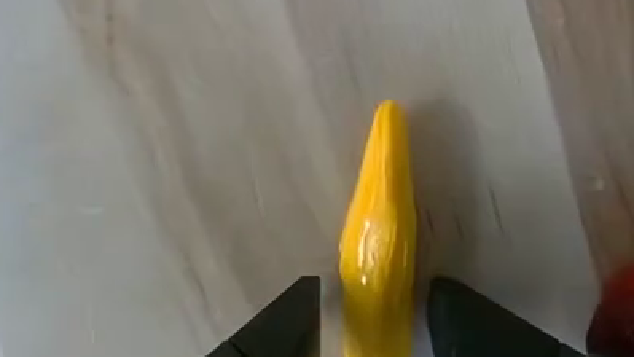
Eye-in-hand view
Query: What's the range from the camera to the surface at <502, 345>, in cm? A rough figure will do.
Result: 7
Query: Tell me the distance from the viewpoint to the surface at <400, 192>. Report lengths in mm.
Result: 95
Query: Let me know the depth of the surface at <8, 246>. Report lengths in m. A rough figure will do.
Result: 0.12
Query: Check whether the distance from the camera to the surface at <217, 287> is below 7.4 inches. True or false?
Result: true
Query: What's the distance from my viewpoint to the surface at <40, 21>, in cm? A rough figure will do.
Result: 11
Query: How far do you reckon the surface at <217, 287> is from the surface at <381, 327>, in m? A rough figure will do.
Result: 0.04
